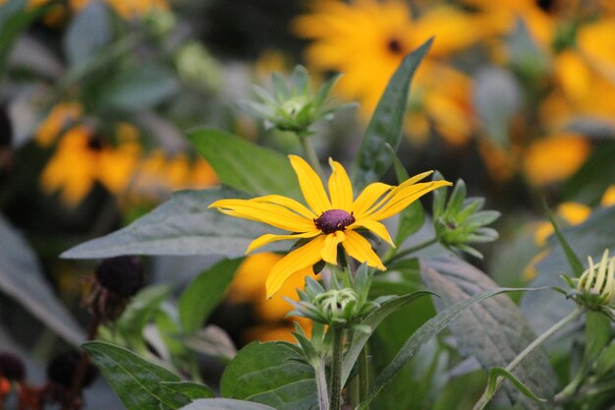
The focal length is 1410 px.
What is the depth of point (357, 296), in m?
0.39
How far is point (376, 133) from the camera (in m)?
0.47
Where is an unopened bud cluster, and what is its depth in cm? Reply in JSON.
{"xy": [293, 102], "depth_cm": 47.3}
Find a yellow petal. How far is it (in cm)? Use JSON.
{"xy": [264, 214], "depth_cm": 41.0}
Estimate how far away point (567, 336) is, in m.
0.50
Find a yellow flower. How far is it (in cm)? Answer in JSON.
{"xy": [325, 218], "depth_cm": 41.3}
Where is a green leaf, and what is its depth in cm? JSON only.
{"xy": [181, 231], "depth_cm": 44.5}
